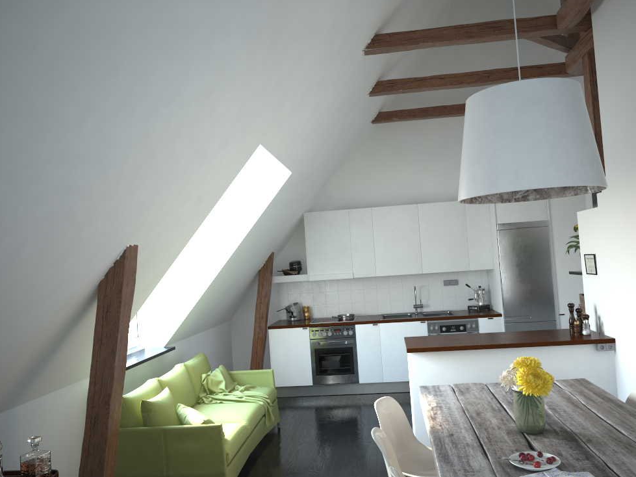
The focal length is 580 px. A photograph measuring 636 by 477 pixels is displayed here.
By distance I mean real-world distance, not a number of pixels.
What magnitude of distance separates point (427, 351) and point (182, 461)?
83.6 inches

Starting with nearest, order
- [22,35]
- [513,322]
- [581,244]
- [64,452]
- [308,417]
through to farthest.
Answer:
[22,35]
[64,452]
[581,244]
[308,417]
[513,322]

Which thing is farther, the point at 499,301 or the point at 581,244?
the point at 499,301

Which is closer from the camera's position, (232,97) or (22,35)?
(22,35)

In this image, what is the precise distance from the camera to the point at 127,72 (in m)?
2.25

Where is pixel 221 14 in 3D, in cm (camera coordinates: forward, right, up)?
(258, -43, 100)

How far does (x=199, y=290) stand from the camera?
5720mm

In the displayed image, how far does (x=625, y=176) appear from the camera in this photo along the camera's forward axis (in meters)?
4.26

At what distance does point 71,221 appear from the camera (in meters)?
2.61

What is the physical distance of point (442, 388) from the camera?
3907 millimetres

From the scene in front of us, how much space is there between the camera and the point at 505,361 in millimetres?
4819

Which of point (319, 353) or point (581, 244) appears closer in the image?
point (581, 244)

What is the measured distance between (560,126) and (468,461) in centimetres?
153

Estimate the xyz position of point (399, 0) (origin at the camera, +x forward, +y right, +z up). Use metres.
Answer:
(4.96, 0.70, 2.05)

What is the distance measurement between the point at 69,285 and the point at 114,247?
1.03 ft

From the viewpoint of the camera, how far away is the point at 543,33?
15.9ft

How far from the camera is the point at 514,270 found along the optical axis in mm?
7008

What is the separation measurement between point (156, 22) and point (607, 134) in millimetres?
3725

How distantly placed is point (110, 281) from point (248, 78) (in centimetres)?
141

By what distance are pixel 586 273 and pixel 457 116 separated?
311 cm

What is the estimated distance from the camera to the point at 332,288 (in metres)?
8.04

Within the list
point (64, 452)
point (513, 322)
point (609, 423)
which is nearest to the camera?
point (609, 423)

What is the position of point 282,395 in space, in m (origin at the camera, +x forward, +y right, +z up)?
(7.37, -0.45, -2.01)
